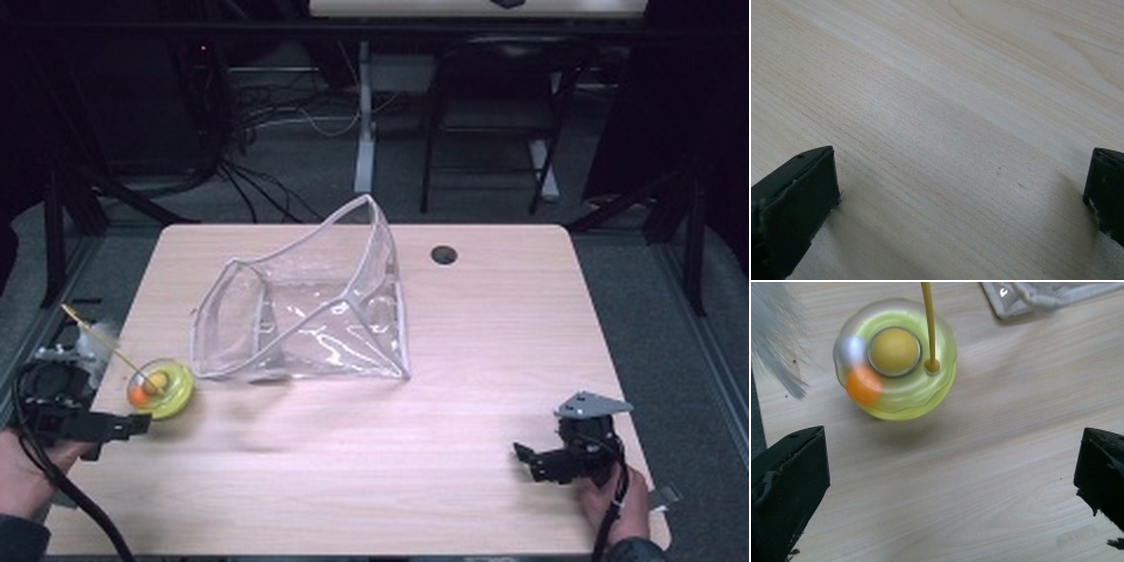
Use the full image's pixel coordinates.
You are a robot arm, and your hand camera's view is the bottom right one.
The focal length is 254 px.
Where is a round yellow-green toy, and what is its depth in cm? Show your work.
Position in the image: (897, 361)
Edges: (851, 320), (941, 398)
Size in the image = sqrt((941 - 851)^2 + (398 - 320)^2) = 119 px
Physical size: about 8.4 cm
Depth = focal length * physical size / size in the image = 254 * 8.4 / 119 = 17.9 cm
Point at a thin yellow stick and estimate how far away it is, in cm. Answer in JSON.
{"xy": [928, 322], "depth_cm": 15.1}
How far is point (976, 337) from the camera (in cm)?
24.9
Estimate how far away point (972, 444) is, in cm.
22.6
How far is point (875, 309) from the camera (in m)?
0.18
